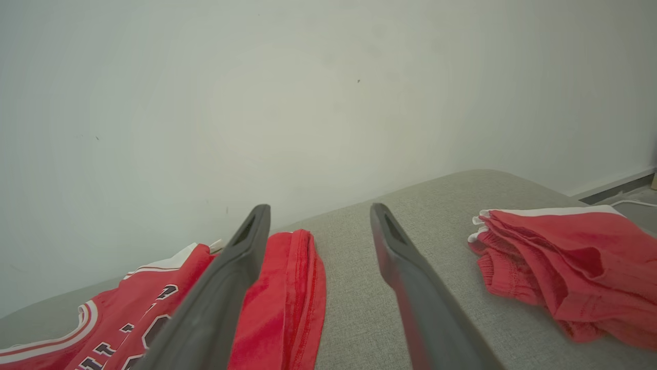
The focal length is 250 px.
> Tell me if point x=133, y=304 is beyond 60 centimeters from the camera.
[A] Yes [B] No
[B]
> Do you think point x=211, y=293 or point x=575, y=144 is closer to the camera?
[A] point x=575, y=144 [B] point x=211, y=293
[B]
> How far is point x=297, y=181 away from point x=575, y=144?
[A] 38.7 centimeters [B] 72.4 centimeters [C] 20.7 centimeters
[B]
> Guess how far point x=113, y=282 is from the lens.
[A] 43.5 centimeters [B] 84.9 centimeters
[A]
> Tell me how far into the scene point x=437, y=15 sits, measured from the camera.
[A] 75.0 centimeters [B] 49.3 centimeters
[B]
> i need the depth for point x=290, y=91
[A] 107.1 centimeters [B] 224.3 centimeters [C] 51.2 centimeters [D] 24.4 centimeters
[C]
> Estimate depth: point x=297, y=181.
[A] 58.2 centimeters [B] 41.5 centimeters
[A]
